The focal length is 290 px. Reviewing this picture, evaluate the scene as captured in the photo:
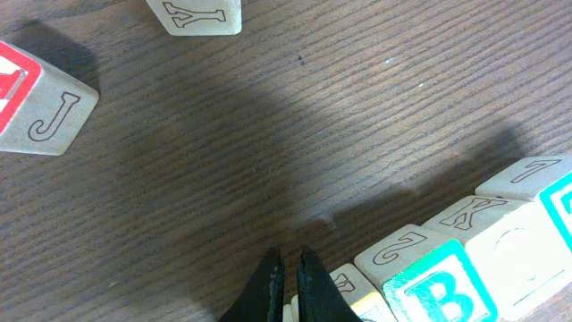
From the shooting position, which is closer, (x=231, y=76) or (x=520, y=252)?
(x=520, y=252)

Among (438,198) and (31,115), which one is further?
(438,198)

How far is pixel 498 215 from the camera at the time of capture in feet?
0.32

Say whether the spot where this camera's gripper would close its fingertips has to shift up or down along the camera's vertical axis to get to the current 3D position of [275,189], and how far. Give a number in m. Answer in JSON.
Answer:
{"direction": "up", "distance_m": 0.022}

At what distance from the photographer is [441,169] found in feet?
0.41

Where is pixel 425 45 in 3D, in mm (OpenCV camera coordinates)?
(61, -51, 127)

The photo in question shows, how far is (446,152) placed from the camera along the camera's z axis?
0.410 ft

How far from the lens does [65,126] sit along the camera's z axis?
0.345 feet

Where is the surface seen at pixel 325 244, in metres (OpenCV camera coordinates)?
(0.016, 0.034, 0.119)

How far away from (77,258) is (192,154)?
60 mm

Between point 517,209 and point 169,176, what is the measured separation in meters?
0.12

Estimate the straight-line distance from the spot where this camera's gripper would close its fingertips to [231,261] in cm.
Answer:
3.1

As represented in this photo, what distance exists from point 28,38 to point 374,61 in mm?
140

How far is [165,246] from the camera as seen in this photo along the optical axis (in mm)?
114

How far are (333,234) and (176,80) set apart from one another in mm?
90

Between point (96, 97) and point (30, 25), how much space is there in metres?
0.04

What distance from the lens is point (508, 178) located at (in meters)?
0.12

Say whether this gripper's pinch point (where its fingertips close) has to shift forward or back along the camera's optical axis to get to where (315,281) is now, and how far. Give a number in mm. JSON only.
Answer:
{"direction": "back", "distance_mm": 23}

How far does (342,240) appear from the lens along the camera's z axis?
0.393ft

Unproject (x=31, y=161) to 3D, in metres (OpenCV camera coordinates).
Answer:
(-0.099, 0.000, 0.111)

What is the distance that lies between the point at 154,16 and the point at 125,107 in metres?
0.04

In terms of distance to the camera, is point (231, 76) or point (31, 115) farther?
point (231, 76)

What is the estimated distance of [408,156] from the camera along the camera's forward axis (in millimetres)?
124

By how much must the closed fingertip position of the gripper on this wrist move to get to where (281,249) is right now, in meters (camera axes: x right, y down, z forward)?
(-0.001, 0.002, 0.022)

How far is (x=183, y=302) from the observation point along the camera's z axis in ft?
0.37
